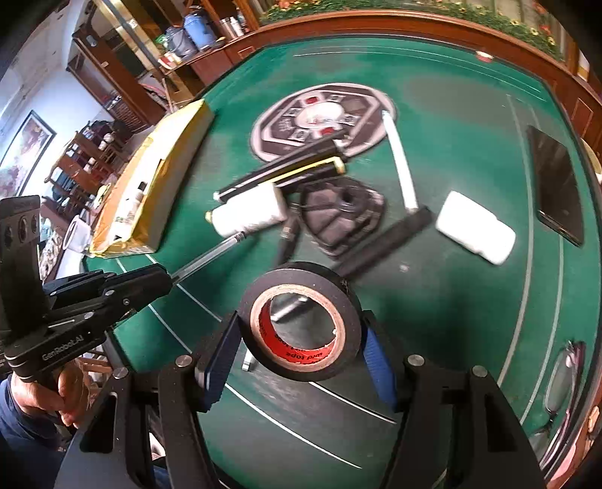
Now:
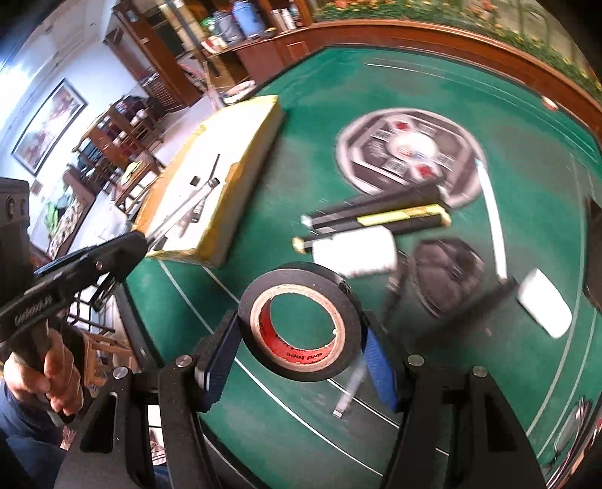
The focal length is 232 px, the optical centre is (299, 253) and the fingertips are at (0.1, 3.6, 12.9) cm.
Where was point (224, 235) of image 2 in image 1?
[158, 222]
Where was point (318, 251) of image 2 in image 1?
[214, 214]
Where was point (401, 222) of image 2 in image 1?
[295, 178]
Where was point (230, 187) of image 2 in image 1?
[158, 180]
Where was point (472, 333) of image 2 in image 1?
[381, 269]
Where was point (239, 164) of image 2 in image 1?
[165, 160]
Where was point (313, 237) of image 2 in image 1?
[216, 207]
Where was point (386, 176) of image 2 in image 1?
[290, 144]
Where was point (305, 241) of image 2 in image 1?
[211, 212]
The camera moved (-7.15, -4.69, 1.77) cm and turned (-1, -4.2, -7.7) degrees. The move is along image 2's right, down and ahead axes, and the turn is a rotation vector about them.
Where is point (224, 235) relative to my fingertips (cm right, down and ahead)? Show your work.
Match in image 1: (158, 222)
Lens distortion: too large to triangulate
Estimated depth ≈ 24.5 cm
Right of the camera ≈ -8.2 cm
Down from the camera ≈ -1.9 cm
From the fingertips = (right, down, depth) - fingertips = (-8.2, -1.9, 24.5) - (0.1, 3.6, 12.9) = (-8.3, -5.5, 11.6) cm
Is that point where the fingertips would close? no
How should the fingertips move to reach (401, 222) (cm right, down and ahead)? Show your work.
Match in image 1: (295, 178)
Lens distortion: too large to triangulate
Estimated depth ≈ 19.5 cm
Right of the camera ≈ 9.2 cm
Down from the camera ≈ -2.7 cm
From the fingertips = (right, down, depth) - fingertips = (9.2, -2.7, 19.5) - (0.1, 3.6, 12.9) = (9.1, -6.3, 6.6) cm
Is that point where the fingertips would close? no
